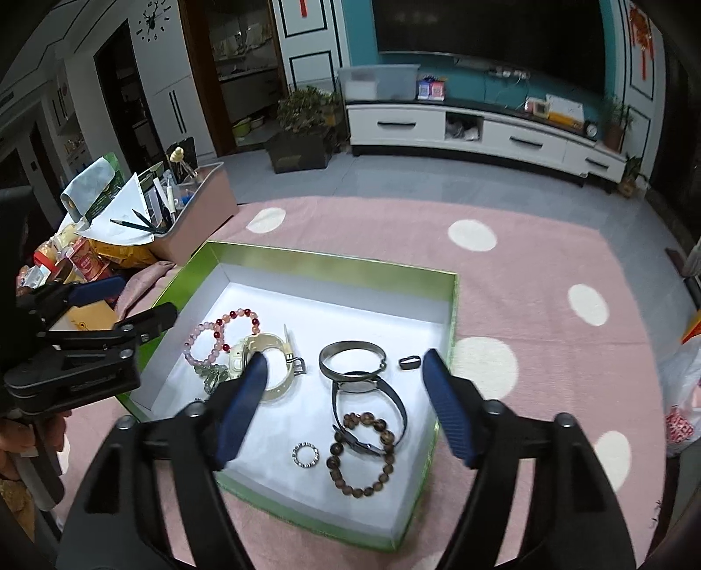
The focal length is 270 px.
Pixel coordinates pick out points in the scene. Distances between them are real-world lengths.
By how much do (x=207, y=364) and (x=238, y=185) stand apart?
1.705m

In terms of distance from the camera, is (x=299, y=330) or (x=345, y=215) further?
(x=345, y=215)

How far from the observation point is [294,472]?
17.7 cm

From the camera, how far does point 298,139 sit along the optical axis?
147.5 centimetres

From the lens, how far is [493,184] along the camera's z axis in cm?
131.1

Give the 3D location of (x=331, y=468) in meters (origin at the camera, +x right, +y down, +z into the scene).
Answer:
(-0.012, 0.143, 0.174)

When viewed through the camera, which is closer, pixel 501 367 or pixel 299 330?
pixel 501 367

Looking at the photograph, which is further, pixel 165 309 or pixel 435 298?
pixel 435 298

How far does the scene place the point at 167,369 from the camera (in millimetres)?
244

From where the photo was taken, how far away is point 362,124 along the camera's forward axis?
1465 mm

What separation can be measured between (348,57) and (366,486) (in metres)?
2.084

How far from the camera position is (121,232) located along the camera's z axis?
0.992 feet

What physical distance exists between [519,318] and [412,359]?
0.441 ft

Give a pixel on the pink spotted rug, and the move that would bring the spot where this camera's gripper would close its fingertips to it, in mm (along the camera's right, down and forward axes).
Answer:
(547,272), offset (266, -53, 156)

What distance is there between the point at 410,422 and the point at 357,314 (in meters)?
0.123

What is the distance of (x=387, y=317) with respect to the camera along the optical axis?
0.272 metres

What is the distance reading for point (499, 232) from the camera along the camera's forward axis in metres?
0.347

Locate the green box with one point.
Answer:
(450, 315)

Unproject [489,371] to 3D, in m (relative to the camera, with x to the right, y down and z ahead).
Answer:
(0.133, 0.081, 0.218)
